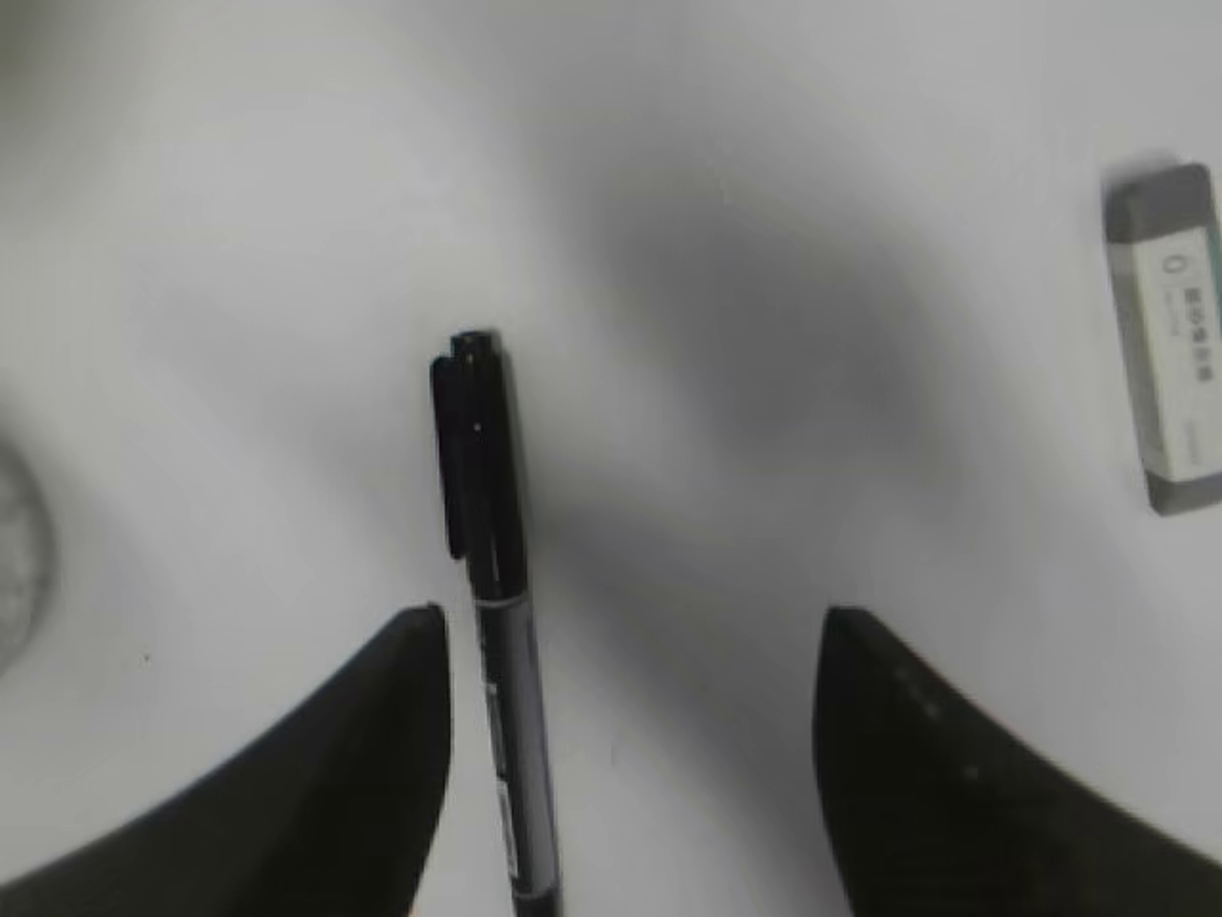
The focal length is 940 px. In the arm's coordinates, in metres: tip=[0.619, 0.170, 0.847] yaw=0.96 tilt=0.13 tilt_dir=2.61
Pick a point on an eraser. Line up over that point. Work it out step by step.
Eraser: at (1159, 218)
Spot straight below the gripper: (628, 503)
Gap right in the picture ≈ 0.093 m
Gap up in the picture ≈ 0.055 m
Picture right, in the arm's axes = (cos(yaw), sin(yaw)) = (cos(0.96), sin(0.96)) = (0.574, 0.819)
Picture up, in the arm's axes = (-sin(yaw), cos(yaw)) = (-0.819, 0.574)
Move = gap right × picture right + gap up × picture up = 0.093 × (0.574, 0.819) + 0.055 × (-0.819, 0.574) = (0.008, 0.108) m
Target = tip + move = (0.619, 0.170) + (0.008, 0.108) = (0.627, 0.278) m
Length of the move = √(0.008² + 0.108²) = 0.108 m
Lined up to begin with (within 0.02 m)? 0.108 ≥ 0.02, so no
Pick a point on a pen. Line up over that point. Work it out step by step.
Pen: at (485, 535)
Spot straight below the gripper: (628, 503)
Gap right in the picture ≈ -0.027 m
Gap up in the picture ≈ -0.004 m
Picture right, in the arm's axes = (cos(yaw), sin(yaw)) = (cos(0.96), sin(0.96)) = (0.574, 0.819)
Picture up, in the arm's axes = (-sin(yaw), cos(yaw)) = (-0.819, 0.574)
Move = gap right × picture right + gap up × picture up = -0.027 × (0.574, 0.819) + (-0.004) × (-0.819, 0.574) = (-0.012, -0.024) m
Target = tip + move = (0.619, 0.170) + (-0.012, -0.024) = (0.607, 0.146) m
Length of the move = √((-0.012)² + (-0.024)²) = 0.027 m
Lined up to begin with (within 0.02 m)? 0.027 ≥ 0.02, so no
